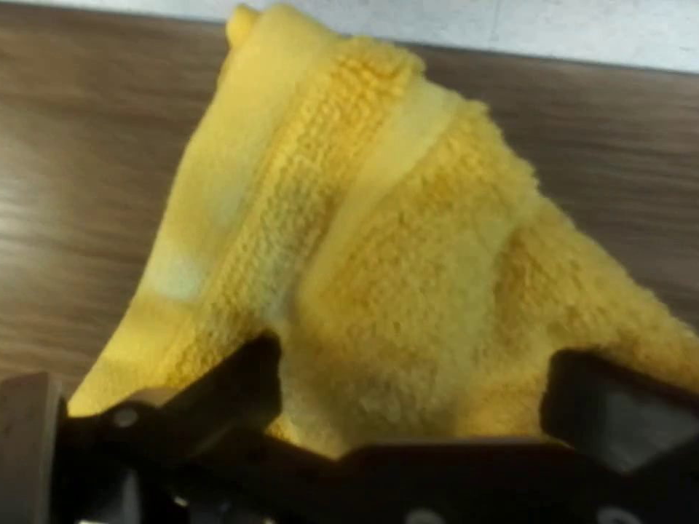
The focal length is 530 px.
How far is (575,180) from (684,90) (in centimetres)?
3.7

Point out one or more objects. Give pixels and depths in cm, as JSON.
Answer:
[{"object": "towel", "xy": [408, 254], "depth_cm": 12.8}]

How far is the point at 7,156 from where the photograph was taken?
17.3 centimetres

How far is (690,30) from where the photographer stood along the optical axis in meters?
0.157

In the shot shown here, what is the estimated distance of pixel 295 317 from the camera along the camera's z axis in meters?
0.134

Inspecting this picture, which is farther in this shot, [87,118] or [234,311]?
[87,118]

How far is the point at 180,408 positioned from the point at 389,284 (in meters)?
0.056

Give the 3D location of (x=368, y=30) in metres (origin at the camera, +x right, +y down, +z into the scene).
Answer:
(0.005, -0.070, 0.163)

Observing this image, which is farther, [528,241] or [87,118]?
[87,118]

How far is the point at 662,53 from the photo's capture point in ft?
0.520

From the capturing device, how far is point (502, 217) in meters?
0.131

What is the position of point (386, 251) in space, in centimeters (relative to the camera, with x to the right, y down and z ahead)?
(0.9, -0.3, 12.8)

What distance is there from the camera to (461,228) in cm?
12.9

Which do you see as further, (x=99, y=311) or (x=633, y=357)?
(x=99, y=311)

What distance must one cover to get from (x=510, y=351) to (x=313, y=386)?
5.0cm

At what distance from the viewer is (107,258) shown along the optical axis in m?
0.180

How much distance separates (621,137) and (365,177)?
0.285 ft

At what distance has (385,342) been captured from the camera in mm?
131
